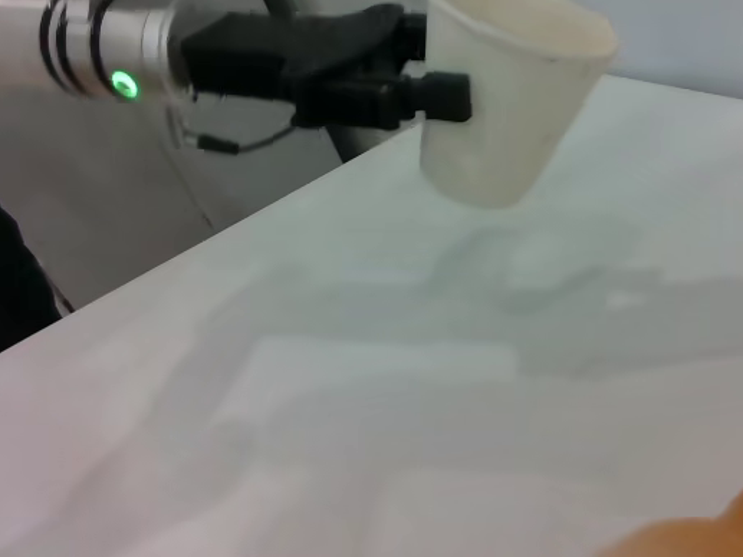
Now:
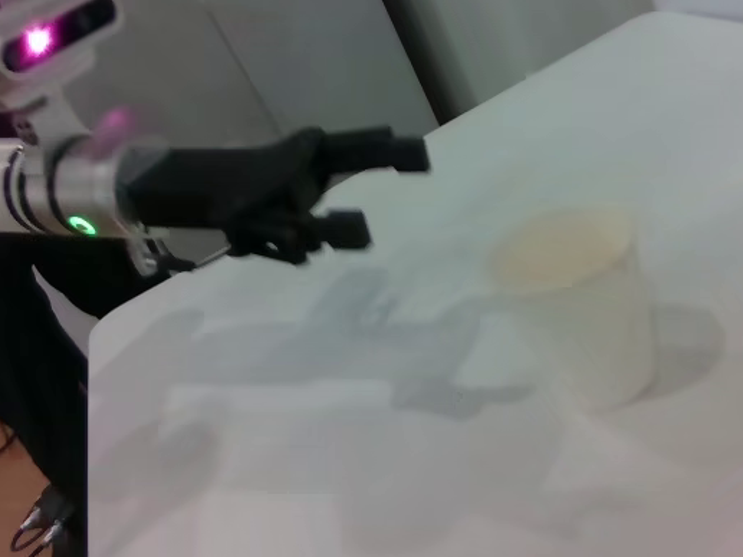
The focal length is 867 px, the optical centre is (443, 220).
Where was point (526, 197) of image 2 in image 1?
[412, 235]
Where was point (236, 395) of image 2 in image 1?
[120, 436]
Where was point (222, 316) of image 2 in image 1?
[108, 359]
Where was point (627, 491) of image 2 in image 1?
[490, 507]
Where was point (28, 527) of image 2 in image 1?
out of view
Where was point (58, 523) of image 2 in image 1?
out of view
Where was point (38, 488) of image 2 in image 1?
out of view
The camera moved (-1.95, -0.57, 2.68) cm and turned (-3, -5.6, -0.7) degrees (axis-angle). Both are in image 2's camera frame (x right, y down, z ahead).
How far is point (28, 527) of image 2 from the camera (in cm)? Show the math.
Match in image 1: out of view, so can't triangulate
Estimated depth ≈ 166.7 cm
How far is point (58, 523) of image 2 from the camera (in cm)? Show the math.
Match in image 1: out of view, so can't triangulate
Estimated depth ≈ 157.4 cm
